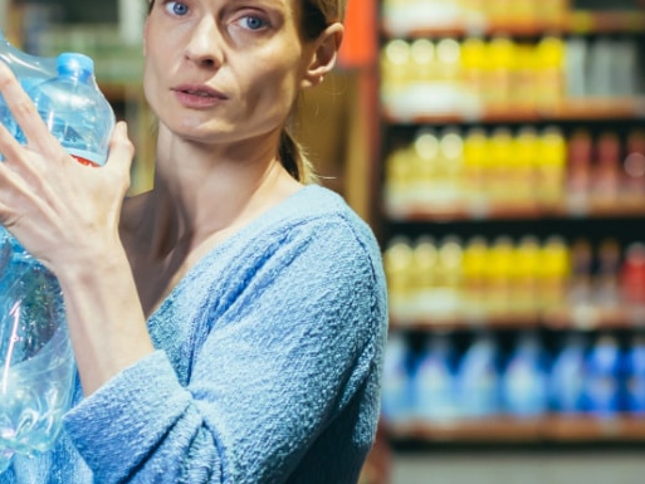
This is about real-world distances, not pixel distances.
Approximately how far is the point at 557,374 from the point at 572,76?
157 centimetres

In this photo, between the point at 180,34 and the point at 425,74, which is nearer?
the point at 180,34

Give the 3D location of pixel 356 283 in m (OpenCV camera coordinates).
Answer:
(0.03, 0.04, 1.57)

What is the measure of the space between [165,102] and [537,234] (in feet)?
27.4

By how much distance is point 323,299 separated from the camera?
5.04ft

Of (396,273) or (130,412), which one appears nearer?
(130,412)

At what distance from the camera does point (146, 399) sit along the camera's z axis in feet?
4.72

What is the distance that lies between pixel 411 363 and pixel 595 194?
132cm

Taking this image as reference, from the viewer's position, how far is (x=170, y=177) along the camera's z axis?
5.61 feet

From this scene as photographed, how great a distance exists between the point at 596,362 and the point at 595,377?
87 millimetres

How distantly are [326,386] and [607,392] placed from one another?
8.00m

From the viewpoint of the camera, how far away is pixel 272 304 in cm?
153

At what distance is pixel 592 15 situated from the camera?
31.0 feet

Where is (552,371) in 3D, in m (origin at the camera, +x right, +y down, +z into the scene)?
(1.22, 0.69, 9.45)

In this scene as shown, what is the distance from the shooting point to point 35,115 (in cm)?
151

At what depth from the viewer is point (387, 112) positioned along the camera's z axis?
9.24m

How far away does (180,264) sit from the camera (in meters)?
1.68

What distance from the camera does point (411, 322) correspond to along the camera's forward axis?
9.18 metres

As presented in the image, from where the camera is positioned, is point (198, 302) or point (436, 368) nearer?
point (198, 302)

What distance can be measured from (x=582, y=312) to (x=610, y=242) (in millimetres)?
523

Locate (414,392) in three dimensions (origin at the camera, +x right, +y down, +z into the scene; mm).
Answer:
(479, 792, 9263)
